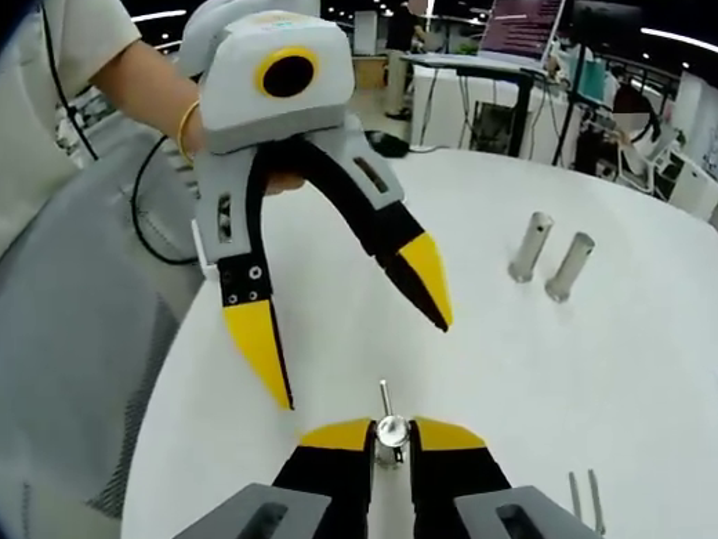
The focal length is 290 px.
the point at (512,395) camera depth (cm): 16.1
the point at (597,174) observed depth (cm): 155.8
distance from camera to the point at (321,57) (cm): 10.2
